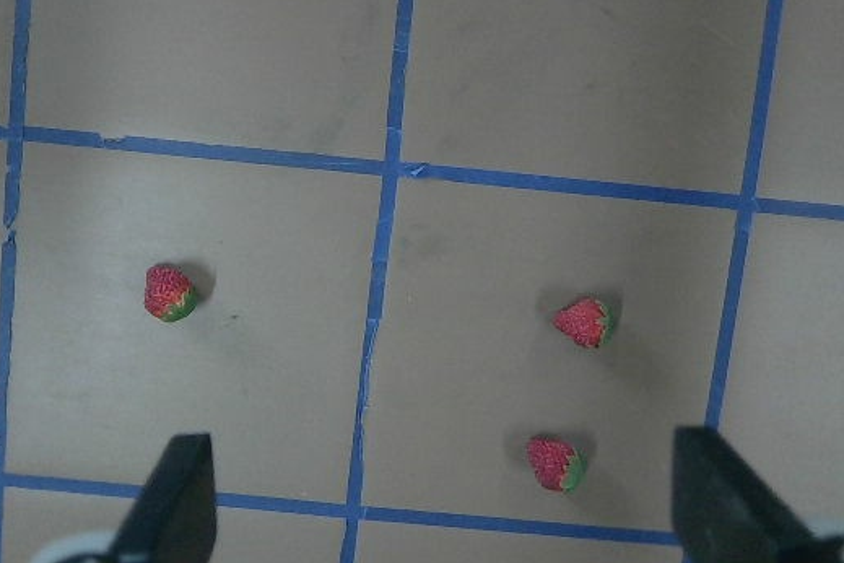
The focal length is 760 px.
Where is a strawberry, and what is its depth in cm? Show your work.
Location: (171, 296)
Edge pixels: (171, 266), (171, 321)
Size in pixels = 321 - 266 = 55 px
True size ≈ 3.5 cm
Depth = focal length × true size / size in pixels = 760 × 3.5 / 55 = 48.4 cm
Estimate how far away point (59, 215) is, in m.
0.494
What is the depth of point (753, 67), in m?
0.490
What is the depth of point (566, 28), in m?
0.487
